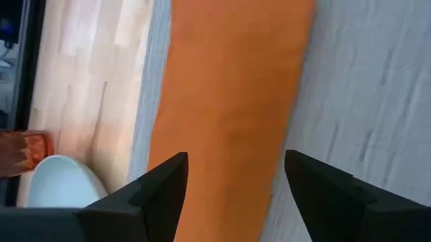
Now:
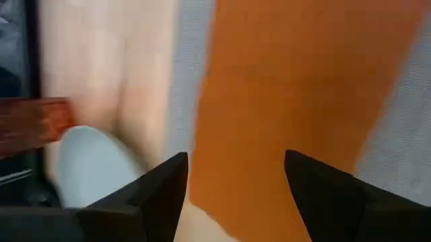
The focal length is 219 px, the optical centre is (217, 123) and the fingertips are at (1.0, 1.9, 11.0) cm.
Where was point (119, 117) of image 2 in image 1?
[92, 147]
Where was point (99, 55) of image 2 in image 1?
[81, 94]
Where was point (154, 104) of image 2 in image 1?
[123, 135]
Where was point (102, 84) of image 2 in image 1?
[81, 118]
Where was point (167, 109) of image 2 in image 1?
[133, 139]
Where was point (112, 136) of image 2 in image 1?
[82, 164]
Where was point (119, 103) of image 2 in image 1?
[93, 134]
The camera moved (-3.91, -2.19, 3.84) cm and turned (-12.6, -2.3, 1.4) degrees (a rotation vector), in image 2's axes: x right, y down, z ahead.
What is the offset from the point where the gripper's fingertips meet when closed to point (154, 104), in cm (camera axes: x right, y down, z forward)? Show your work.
Same point in image 1: (123, 135)
Lens distortion: small
With the camera's turn undone = (123, 135) rotated by (12.6, 2.3, -1.4) degrees = (132, 89)
Shift in x = 132 - 154 = -22 px
Pixels from centre = 132 - 217 = -85 px
Depth = (focal length * move right - pixels from centre * move ahead) / shift = (219 * (-3.91) - (-85) * 3.84) / (-22) = (-856.29 - (-326.4)) / (-22) = -529.89 / (-22) = 24.1 cm
Right of the camera = (x - centre x) * depth / focal length = (154 - 217) * 24.1 / 219 = -6.9 cm
Down from the camera = (y - centre y) * depth / focal length = (104 - 123) * 24.1 / 219 = -2.1 cm
Offset = (right, down, depth) - fingertips = (-6.9, -2.1, 24.1) - (1.0, 1.9, 11.0) = (-7.9, -4.0, 13.1) cm
Between the fingers? no
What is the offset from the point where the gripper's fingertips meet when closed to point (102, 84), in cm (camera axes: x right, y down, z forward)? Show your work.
Same point in image 1: (81, 118)
Lens distortion: small, but the parallax is too slight for a reliable depth
Depth: about 26.8 cm
Right of the camera = (x - centre x) * depth / focal length = (102 - 217) * 26.8 / 219 = -14.1 cm
Down from the camera = (y - centre y) * depth / focal length = (84 - 123) * 26.8 / 219 = -4.8 cm
Offset = (right, down, depth) - fingertips = (-14.1, -4.8, 26.8) - (1.0, 1.9, 11.0) = (-15.1, -6.7, 15.8) cm
Between the fingers? no
